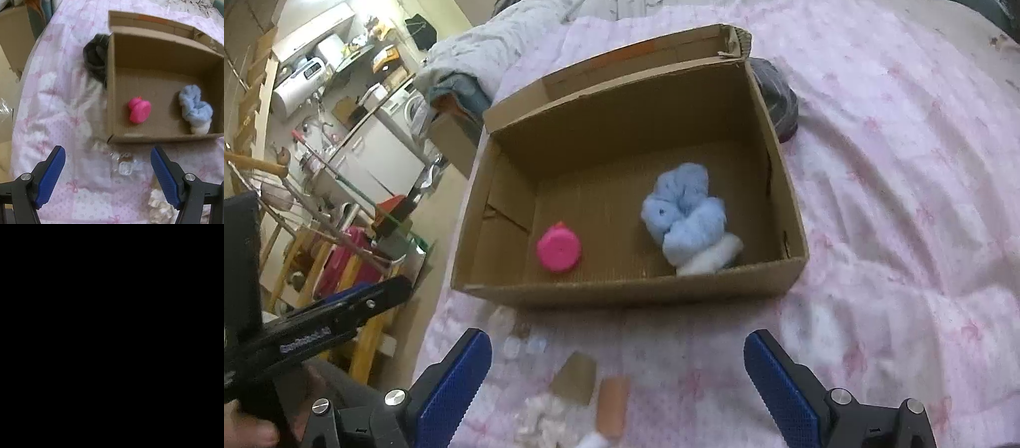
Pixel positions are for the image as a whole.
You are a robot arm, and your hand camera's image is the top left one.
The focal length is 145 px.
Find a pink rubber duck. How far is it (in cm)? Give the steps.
Location: (139, 110)
Endpoints: (138, 97), (141, 123)
Apparent span = √((141 - 138)² + (123 - 97)²) = 26 px
Actual span ≈ 5.0 cm
Depth = focal length · actual span / apparent span = 145 · 5.0 / 26 = 27.9 cm
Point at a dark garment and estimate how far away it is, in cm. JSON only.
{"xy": [96, 56], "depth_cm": 33.6}
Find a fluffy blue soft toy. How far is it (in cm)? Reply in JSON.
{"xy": [195, 110], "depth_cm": 27.3}
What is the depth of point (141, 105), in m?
0.26
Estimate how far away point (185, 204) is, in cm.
5.0
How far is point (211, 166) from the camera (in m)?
0.23
